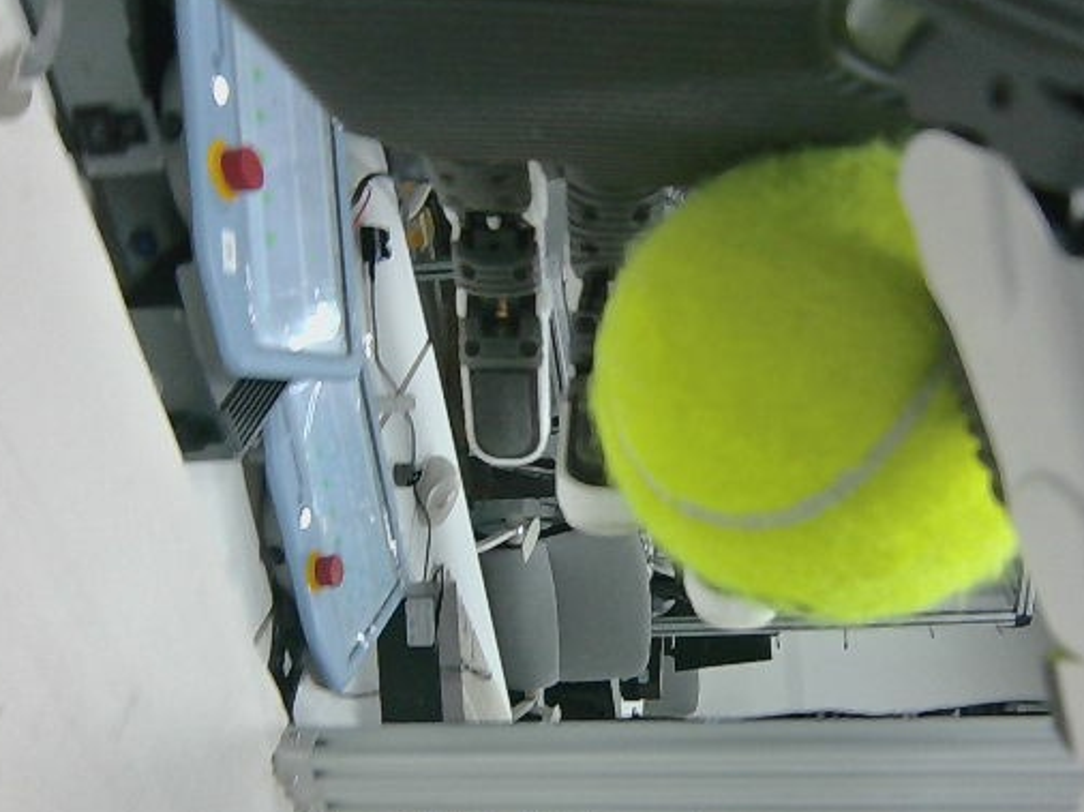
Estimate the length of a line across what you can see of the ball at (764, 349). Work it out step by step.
True size ≈ 5.5 cm
Endpoints: (713, 178), (847, 623)
Size in pixels = sqrt((847 - 713)^2 + (623 - 178)^2) = 465 px
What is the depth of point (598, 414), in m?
0.121
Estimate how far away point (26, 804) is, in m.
0.421
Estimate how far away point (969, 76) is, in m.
0.072
